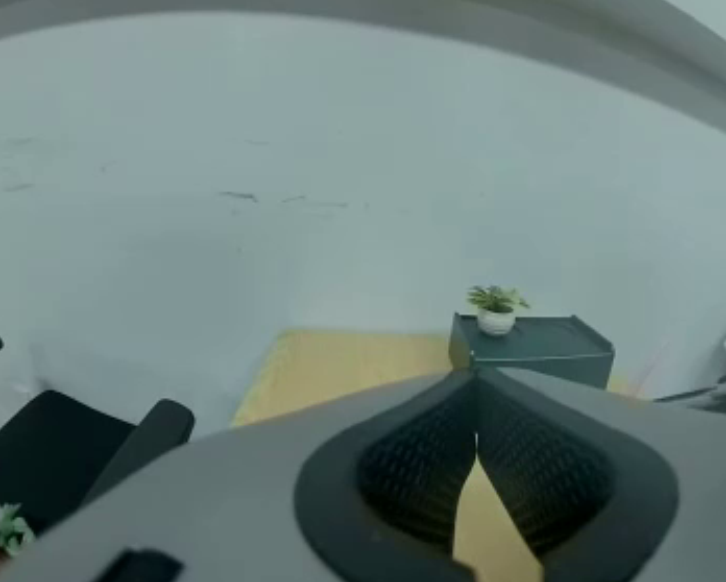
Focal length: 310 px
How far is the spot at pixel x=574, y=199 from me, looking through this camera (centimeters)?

~55.5 cm

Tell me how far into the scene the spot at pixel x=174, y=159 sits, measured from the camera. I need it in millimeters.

~562 mm

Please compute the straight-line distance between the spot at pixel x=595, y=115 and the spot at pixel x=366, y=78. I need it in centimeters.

~51.4 cm

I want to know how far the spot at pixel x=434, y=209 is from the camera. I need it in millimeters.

~572 mm

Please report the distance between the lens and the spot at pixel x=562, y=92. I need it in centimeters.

~48.2 cm

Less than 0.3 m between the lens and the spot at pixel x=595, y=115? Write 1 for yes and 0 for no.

0

